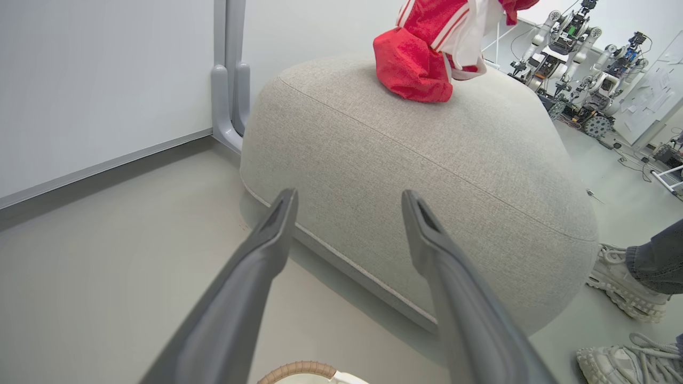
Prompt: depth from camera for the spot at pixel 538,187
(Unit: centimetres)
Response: about 31.9 cm

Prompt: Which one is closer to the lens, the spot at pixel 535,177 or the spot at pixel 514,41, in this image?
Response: the spot at pixel 535,177

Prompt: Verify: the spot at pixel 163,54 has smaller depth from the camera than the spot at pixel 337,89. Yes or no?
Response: no

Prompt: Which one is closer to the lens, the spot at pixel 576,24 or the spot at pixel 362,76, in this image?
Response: the spot at pixel 362,76

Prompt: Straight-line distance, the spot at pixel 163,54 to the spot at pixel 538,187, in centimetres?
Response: about 64.7 cm

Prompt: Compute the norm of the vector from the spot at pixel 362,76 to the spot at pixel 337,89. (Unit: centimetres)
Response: about 6.5 cm

